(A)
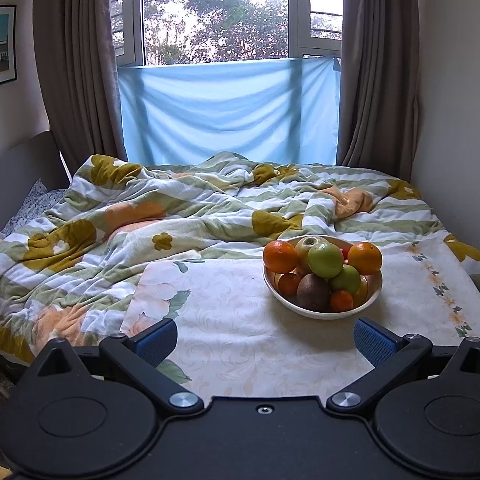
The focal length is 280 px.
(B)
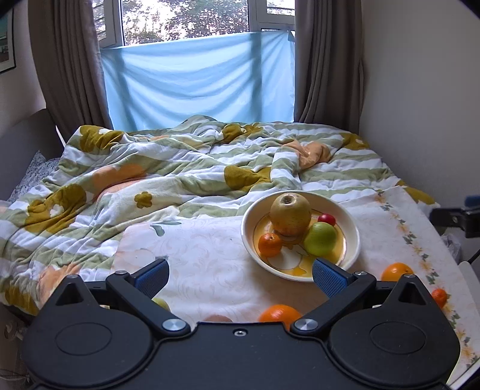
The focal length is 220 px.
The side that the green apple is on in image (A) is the right.
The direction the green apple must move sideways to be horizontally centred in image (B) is left.
